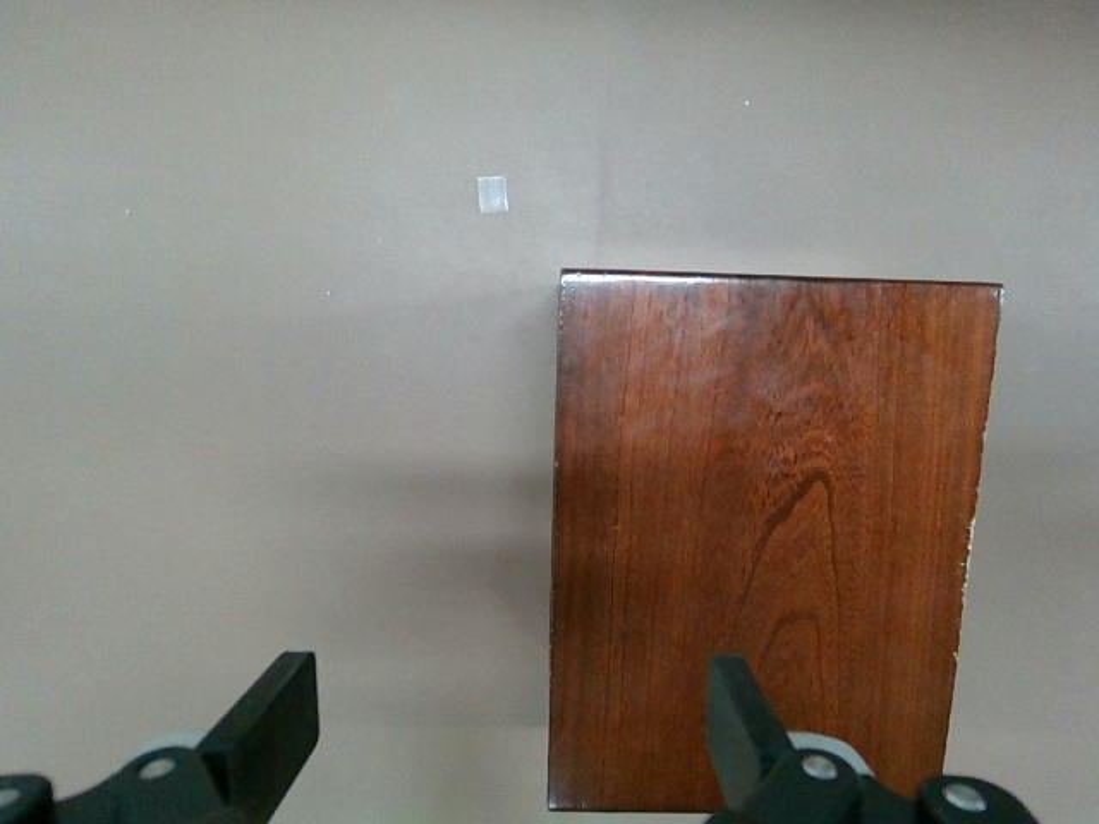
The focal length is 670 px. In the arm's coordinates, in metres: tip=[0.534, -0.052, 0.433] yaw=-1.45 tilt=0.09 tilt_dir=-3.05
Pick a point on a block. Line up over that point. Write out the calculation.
Block: pixel (773, 436)
Going straight down, the gripper lands at: (544, 403)
Offset right in the picture ≈ 0.139 m
Offset up in the picture ≈ 0.009 m (measured parallel to the ground, though from here the point appears below the landing spot)
Picture right, in the arm's axes = (cos(yaw), sin(yaw)) = (cos(-1.45), sin(-1.45)) = (0.121, -0.993)
Picture up, in the arm's axes = (-sin(yaw), cos(yaw)) = (0.993, 0.121)
Move = offset right * picture right + offset up * picture up = 0.139 * (0.121, -0.993) + 0.009 * (0.993, 0.121) = (0.026, -0.137) m
Target = tip + move = (0.534, -0.052) + (0.026, -0.137) = (0.560, -0.189) m
Distance to move = sqrt(0.026^2 + (-0.137)^2) = 0.139 m
Lined up already (within 0.02 m)? 0.139 >= 0.02, so no
